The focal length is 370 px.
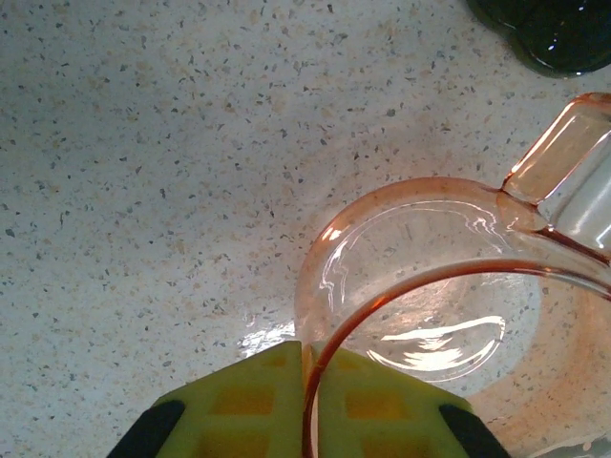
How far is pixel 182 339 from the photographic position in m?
0.176

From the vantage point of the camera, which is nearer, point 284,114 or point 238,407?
point 238,407

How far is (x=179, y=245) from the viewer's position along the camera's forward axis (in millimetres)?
167

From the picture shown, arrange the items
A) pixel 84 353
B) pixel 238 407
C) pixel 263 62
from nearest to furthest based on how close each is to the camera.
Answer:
pixel 238 407
pixel 263 62
pixel 84 353

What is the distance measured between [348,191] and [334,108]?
0.117 ft

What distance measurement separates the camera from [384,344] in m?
0.164

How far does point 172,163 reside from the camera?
16.1cm

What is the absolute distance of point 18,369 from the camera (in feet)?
0.587

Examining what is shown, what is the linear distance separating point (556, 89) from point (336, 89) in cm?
9.2

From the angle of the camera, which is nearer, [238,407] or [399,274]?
[238,407]

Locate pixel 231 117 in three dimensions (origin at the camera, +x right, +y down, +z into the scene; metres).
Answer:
(-0.031, -0.047, 0.157)

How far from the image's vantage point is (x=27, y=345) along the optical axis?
0.177 metres

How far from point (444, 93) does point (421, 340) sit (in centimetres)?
10.9

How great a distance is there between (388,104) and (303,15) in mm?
50

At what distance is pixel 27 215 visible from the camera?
0.165m

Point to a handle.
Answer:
(559,163)

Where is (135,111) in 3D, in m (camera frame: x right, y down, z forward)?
(-0.072, -0.050, 0.157)

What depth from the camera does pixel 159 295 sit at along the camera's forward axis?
172mm
